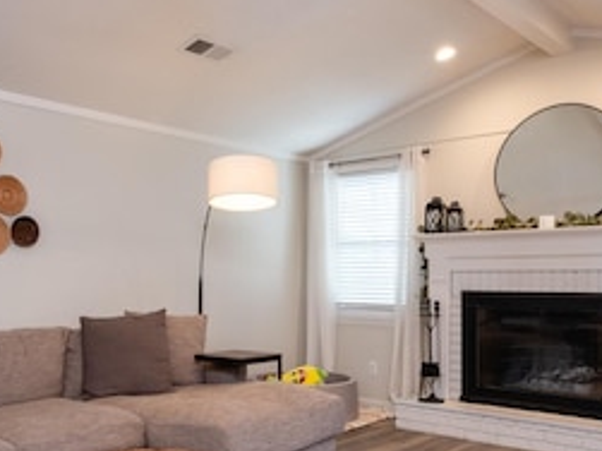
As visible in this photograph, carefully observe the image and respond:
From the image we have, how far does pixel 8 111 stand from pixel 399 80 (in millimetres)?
2884

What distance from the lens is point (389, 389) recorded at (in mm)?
5753

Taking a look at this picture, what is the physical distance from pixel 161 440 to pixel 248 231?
2713mm

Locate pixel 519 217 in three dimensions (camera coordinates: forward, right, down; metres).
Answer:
(5.20, 1.61, -0.04)

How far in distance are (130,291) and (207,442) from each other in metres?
1.90

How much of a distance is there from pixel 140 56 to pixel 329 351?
10.3 feet

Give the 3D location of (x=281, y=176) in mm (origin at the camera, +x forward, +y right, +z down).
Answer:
(6204, -203, -424)

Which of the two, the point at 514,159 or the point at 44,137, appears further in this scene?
the point at 514,159

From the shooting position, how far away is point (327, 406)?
3.79 metres

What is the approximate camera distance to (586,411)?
15.3 ft

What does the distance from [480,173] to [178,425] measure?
327 centimetres

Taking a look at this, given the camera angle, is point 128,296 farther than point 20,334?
Yes

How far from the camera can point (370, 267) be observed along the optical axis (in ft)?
19.8

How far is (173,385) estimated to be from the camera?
14.0 ft

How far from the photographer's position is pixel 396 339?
5.65m

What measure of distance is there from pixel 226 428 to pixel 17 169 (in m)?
2.22

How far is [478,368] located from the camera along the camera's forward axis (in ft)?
17.0

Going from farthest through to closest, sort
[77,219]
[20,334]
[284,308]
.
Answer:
[284,308] → [77,219] → [20,334]

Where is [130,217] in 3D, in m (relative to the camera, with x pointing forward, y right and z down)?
(4.87, -1.26, -0.05)

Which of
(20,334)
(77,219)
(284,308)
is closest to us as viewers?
(20,334)

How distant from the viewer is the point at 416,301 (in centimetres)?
564

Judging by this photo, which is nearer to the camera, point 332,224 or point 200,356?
point 200,356

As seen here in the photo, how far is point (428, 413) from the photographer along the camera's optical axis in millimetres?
5087
